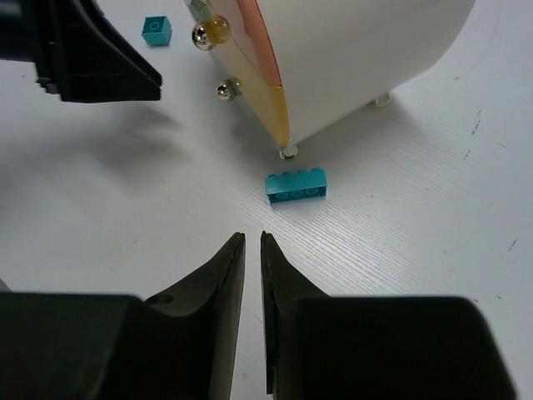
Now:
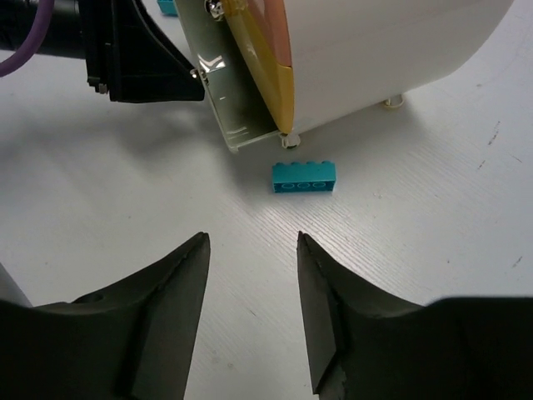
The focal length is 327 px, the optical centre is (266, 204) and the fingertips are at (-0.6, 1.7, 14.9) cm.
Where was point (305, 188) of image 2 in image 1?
[298, 196]
